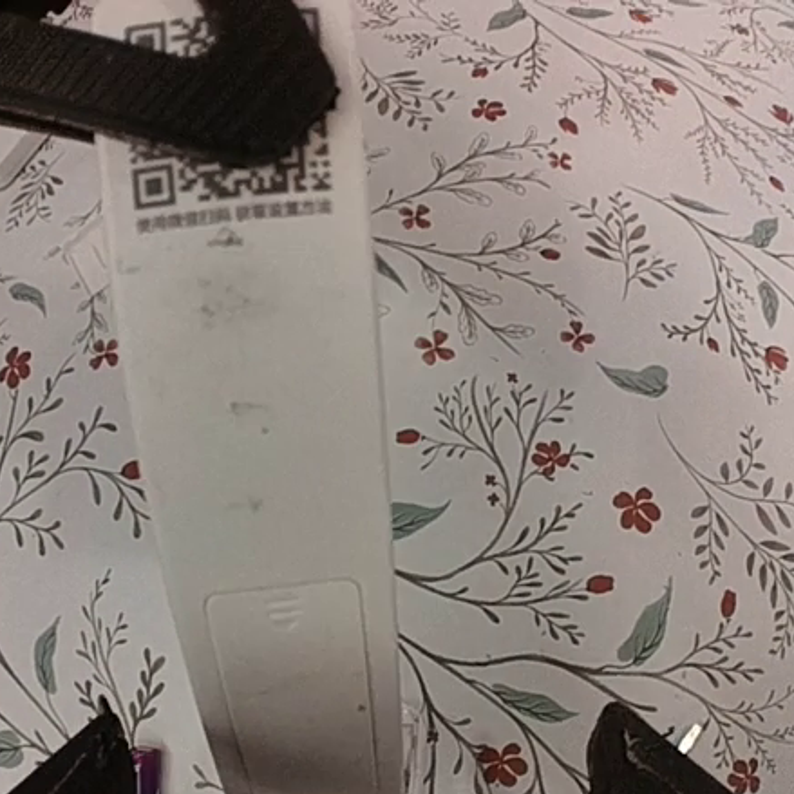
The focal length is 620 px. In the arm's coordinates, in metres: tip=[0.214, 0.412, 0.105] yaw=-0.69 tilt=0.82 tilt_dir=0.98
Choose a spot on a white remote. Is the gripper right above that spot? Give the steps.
White remote: pixel (243, 270)
Where the gripper would land: (364, 742)
Gap right in the picture ≈ -0.008 m
Gap up in the picture ≈ 0.060 m
Picture right, in the arm's axes = (cos(yaw), sin(yaw)) = (cos(-0.69), sin(-0.69)) = (0.771, -0.637)
Picture up, in the arm's axes = (-sin(yaw), cos(yaw)) = (0.637, 0.771)
Move = gap right * picture right + gap up * picture up = -0.008 * (0.771, -0.637) + 0.060 * (0.637, 0.771) = (0.032, 0.051) m
Goal = tip + move = (0.214, 0.412) + (0.032, 0.051) = (0.246, 0.463) m
Distance to move = sqrt(0.032^2 + 0.051^2) = 0.060 m
Lined up (within 0.02 m)? 0.060 >= 0.02, so no
